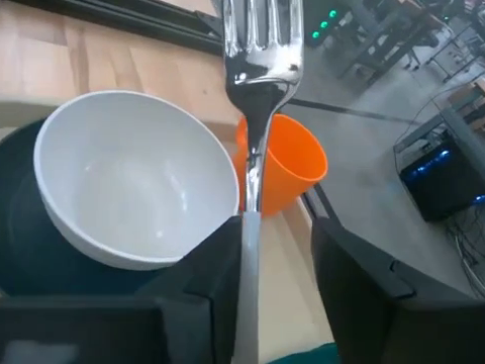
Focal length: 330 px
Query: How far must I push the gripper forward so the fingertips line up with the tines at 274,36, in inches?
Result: Around 0.9in forward.
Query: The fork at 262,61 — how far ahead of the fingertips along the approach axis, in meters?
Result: Around 0.019m to go.
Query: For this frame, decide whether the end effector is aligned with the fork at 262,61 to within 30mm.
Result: no
